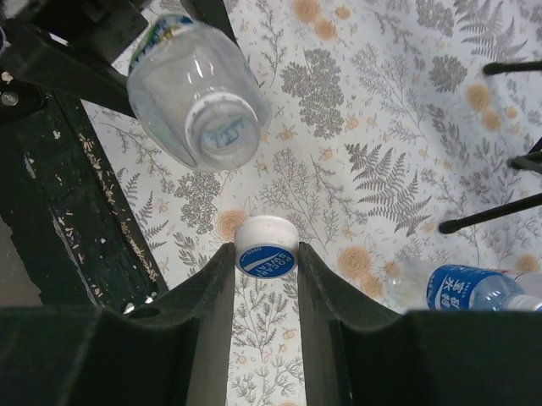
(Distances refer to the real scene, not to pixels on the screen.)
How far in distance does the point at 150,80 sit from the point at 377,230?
37.9 cm

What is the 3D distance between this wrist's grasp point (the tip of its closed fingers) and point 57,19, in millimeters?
159

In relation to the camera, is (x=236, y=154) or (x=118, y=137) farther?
(x=118, y=137)

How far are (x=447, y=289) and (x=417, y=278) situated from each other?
13.9cm

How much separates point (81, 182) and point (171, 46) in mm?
337

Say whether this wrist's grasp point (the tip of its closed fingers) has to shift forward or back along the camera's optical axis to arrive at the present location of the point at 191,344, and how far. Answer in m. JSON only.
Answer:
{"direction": "back", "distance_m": 0.092}

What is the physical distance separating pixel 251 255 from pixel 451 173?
1.431ft

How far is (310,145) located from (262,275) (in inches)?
12.97

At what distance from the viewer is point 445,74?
1.615ft

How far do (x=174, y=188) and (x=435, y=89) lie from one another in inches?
15.87

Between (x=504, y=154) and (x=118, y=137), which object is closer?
(x=118, y=137)

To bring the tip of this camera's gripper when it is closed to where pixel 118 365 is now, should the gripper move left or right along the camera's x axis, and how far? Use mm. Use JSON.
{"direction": "left", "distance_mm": 16}

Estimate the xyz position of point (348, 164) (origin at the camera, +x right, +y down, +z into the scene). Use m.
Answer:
(0.107, -0.059, 0.464)

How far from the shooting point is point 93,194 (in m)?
0.428

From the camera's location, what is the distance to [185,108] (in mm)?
144

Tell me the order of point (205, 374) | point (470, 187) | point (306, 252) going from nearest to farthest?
point (205, 374) → point (306, 252) → point (470, 187)

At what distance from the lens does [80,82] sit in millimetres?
169

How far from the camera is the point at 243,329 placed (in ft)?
1.413

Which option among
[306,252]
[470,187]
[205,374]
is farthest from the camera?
[470,187]

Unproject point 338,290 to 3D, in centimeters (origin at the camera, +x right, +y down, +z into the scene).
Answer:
(1.8, 2.3, 9.0)

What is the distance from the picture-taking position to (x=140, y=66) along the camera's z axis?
162mm

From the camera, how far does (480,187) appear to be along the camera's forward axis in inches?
19.07

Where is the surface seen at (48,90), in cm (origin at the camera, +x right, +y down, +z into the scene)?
(-29.0, -15.1, 42.9)

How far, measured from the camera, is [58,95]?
431 millimetres

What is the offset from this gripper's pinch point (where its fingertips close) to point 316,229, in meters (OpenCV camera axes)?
(0.062, 0.012, 0.302)

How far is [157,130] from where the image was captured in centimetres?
16.6
